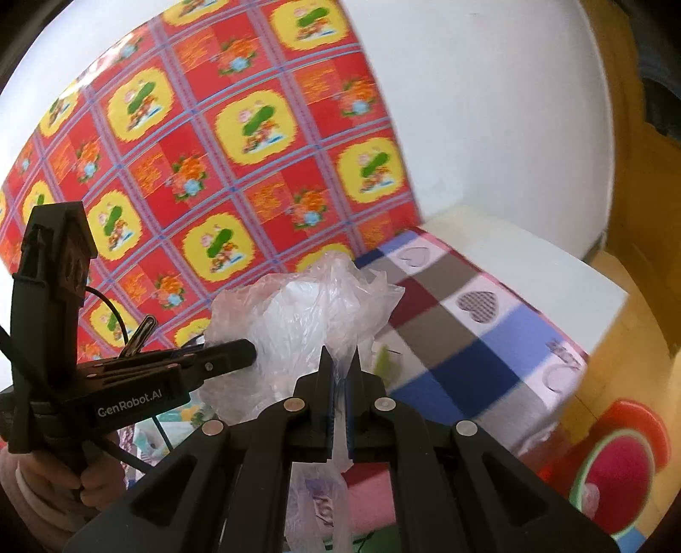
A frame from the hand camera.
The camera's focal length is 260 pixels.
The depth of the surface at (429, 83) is 0.364 metres.
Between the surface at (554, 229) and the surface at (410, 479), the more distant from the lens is the surface at (554, 229).
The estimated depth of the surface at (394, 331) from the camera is 0.331 metres.
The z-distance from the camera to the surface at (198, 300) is 0.437 metres.
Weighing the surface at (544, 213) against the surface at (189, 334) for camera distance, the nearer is the surface at (189, 334).
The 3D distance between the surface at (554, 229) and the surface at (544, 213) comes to 0.146 metres.
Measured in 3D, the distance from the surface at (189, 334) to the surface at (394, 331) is 0.403 metres.
